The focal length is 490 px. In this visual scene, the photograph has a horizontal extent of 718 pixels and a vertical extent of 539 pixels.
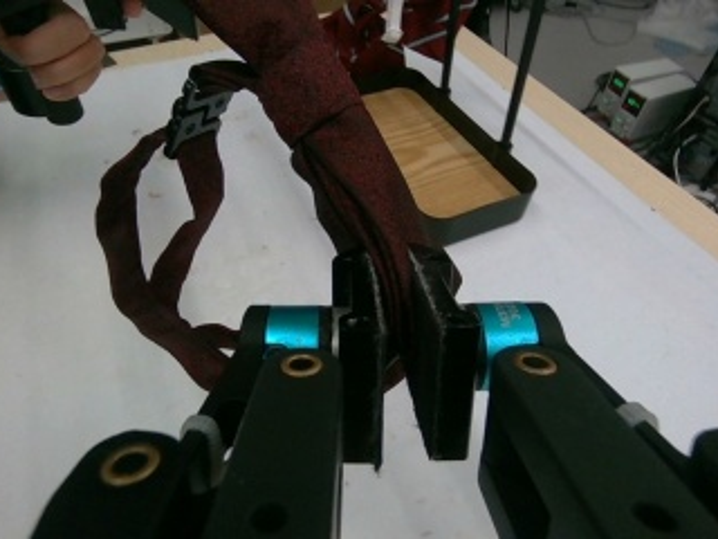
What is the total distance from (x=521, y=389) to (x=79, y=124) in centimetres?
50.4

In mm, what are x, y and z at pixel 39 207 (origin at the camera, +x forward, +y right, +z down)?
(376, -256, -49)

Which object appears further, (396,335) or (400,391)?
(400,391)

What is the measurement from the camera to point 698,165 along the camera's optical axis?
1401 mm

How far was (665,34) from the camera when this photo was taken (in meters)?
2.07

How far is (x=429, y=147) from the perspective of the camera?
421mm

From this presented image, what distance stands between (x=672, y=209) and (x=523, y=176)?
140 mm

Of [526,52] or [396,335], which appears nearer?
[396,335]

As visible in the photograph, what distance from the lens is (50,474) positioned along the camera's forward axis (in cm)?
24.6

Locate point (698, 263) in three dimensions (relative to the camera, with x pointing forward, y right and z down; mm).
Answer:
(356, 241, -4)

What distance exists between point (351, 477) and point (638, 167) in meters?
0.38

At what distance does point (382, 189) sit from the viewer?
0.10 metres

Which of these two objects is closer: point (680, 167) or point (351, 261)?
point (351, 261)

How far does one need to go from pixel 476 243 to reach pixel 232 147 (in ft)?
0.75

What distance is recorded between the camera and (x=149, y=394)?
27.6cm

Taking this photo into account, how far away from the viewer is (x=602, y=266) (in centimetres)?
35.2

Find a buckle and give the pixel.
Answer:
(200,113)

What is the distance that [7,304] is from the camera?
12.43 inches
